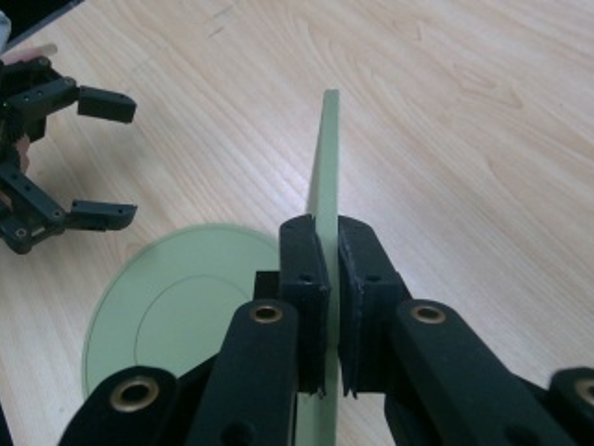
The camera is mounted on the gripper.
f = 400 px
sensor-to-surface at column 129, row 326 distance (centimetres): 25.9
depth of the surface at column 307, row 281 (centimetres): 7.9
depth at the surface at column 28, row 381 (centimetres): 27.0
